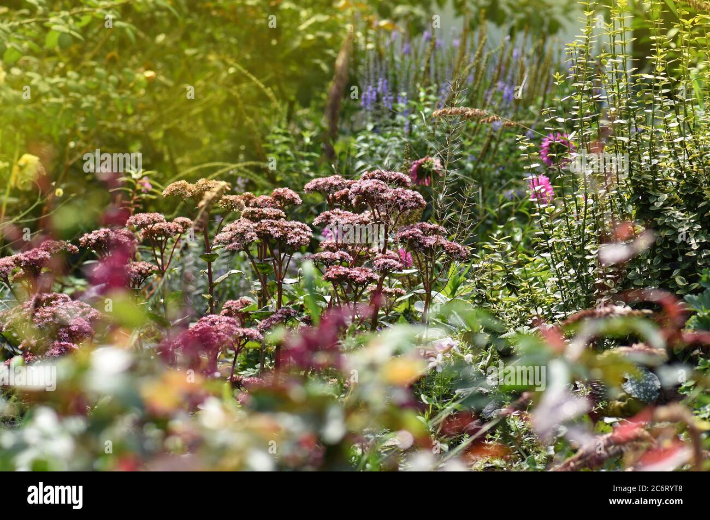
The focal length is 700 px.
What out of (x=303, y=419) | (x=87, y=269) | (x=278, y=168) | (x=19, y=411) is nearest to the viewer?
(x=303, y=419)

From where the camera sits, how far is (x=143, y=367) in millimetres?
1599

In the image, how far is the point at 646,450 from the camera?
1.90m

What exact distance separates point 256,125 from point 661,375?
14.3 feet

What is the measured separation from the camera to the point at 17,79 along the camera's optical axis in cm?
529

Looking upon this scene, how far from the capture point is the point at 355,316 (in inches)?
100.0

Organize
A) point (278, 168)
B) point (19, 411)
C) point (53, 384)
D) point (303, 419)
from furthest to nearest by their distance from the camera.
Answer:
point (278, 168), point (19, 411), point (53, 384), point (303, 419)

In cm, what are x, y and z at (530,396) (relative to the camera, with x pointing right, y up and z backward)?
(53, -41, -210)

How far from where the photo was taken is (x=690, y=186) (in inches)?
108

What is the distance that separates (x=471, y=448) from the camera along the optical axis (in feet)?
8.52

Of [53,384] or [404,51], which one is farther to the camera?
[404,51]

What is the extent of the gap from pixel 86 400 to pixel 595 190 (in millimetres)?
2068

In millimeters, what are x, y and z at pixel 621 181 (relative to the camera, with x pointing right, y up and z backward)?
(1083, 319, -2854)

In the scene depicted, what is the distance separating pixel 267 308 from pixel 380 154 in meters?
2.21

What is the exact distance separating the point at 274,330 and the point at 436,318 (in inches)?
34.5

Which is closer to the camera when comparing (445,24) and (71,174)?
(71,174)

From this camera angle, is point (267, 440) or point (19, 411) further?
point (19, 411)

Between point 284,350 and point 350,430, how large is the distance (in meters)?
0.85

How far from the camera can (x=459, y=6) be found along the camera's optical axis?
23.4ft

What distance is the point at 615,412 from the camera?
2457 millimetres

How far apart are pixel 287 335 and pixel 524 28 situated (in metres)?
5.65

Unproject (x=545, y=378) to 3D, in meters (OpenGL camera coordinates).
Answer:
(0.65, -0.40, -2.38)

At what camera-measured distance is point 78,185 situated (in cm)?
554
